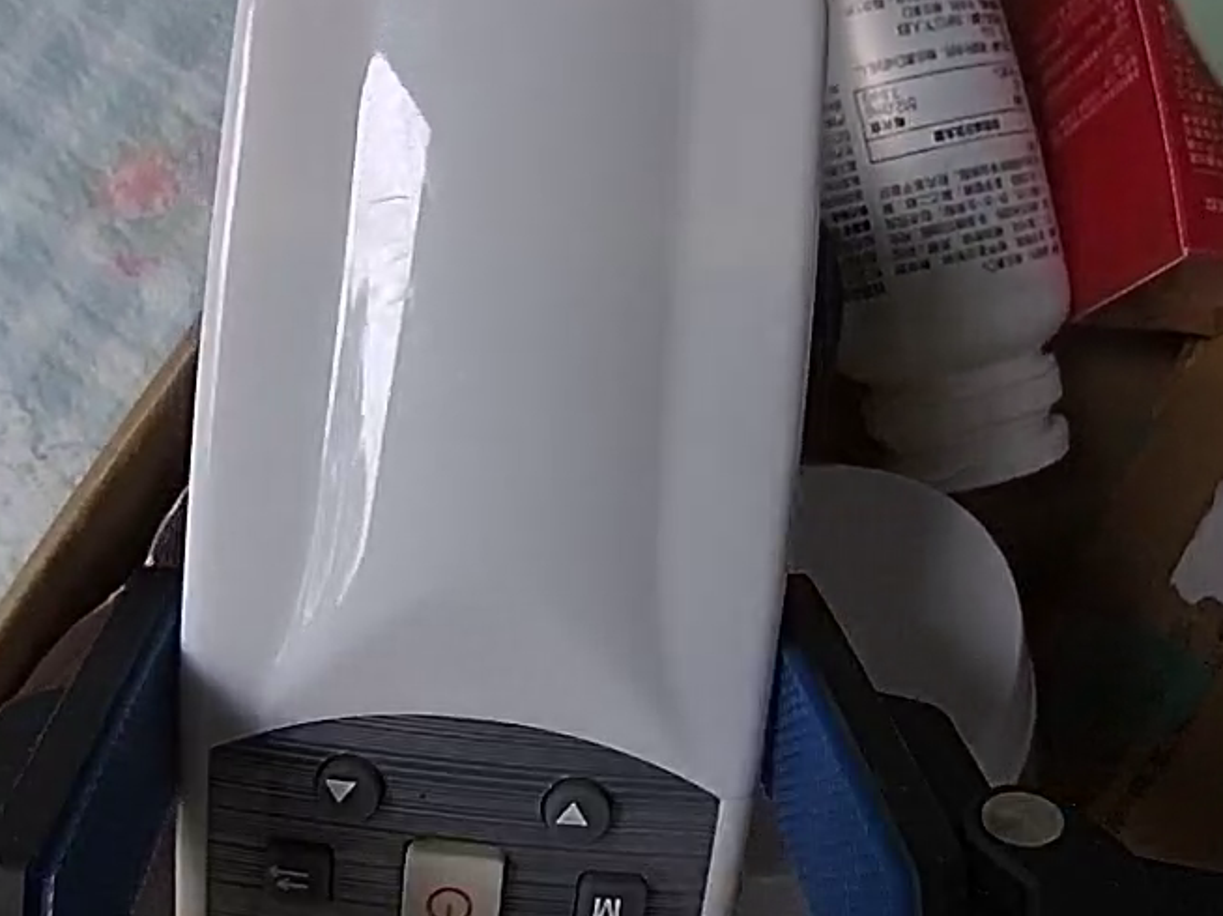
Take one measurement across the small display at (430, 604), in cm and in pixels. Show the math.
True size: about 5.6 cm
Edge pixels: (182, 580), (776, 639)
Size in the image = sqrt((776 - 182)^2 + (639 - 580)^2) = 597 px
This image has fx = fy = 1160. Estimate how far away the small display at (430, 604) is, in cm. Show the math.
Depth = focal length * true size / size in the image = 1160 * 5.6 / 597 = 10.9 cm
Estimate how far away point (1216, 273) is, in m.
0.170
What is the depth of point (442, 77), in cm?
10.2
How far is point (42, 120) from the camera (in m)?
0.220
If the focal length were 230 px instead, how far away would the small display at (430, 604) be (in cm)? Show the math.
Depth = focal length * true size / size in the image = 230 * 5.6 / 597 = 2.2 cm
